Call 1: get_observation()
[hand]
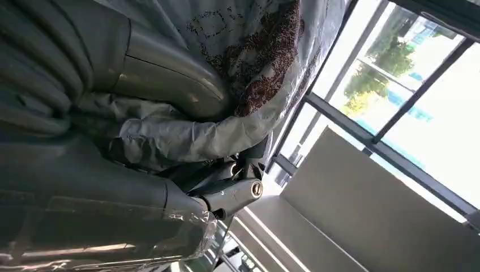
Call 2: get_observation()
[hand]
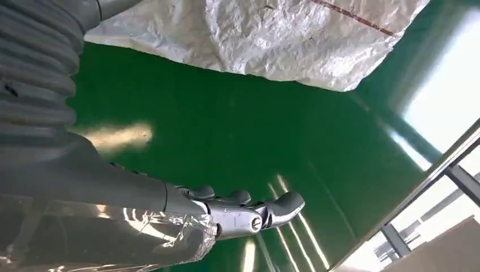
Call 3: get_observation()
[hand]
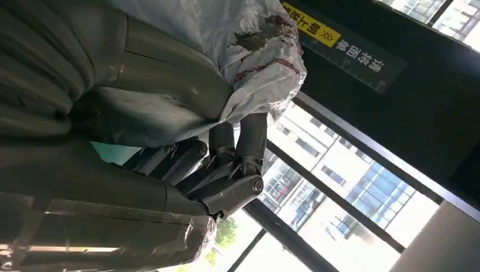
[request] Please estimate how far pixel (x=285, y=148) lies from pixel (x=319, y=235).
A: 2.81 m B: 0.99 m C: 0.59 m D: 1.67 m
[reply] B
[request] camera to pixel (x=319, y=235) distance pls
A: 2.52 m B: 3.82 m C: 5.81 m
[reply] A
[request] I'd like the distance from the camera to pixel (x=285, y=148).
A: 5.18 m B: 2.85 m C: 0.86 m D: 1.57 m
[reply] B
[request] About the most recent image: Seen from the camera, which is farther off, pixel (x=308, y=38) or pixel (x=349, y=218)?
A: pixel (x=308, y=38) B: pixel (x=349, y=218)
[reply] B
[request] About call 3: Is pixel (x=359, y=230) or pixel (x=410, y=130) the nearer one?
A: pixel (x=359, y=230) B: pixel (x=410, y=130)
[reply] B
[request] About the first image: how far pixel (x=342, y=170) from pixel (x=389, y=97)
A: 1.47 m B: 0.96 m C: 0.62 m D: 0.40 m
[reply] B
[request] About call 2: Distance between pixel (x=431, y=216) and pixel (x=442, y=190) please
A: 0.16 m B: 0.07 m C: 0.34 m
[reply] C
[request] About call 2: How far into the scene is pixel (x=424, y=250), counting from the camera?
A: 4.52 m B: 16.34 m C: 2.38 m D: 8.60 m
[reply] C
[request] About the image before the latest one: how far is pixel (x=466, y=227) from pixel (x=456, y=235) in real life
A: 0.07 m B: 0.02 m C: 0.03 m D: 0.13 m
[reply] D
